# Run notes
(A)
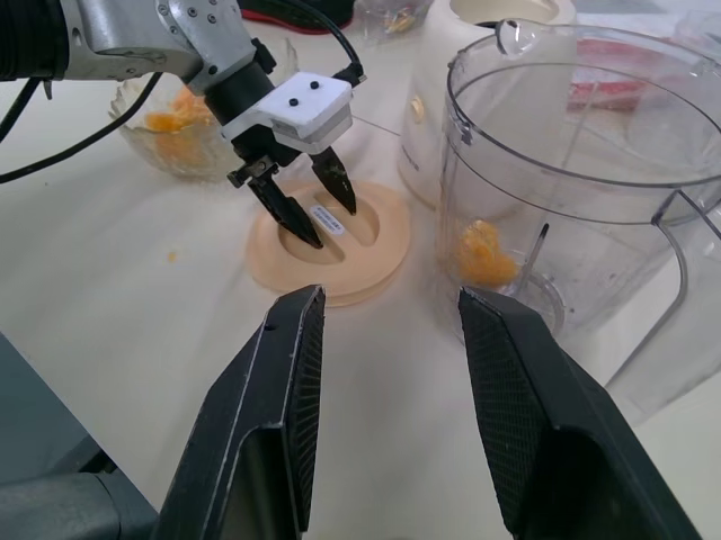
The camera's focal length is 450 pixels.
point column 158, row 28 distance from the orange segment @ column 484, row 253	208 mm.
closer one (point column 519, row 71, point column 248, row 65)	Point column 519, row 71.
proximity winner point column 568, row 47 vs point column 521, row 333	Point column 521, row 333.
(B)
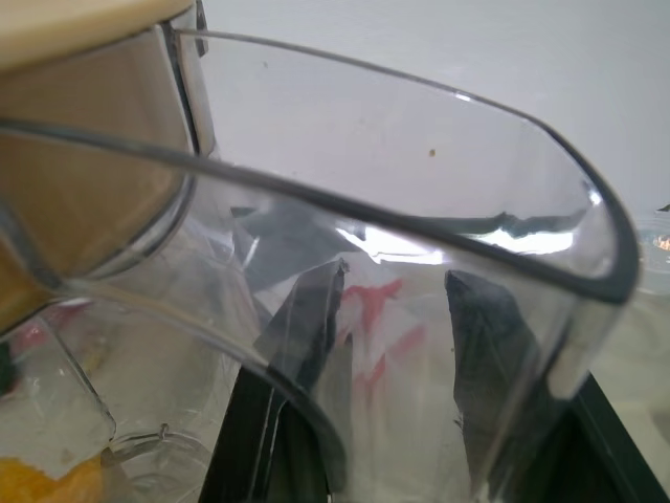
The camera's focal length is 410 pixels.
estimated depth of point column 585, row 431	63 mm.
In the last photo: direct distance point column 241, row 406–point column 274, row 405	5 mm.
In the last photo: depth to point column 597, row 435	63 mm.
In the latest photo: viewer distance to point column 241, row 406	63 mm.
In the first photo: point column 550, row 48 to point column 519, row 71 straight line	18 mm.
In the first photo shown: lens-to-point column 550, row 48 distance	232 mm.
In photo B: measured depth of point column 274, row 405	64 mm.
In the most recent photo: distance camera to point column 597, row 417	65 mm.
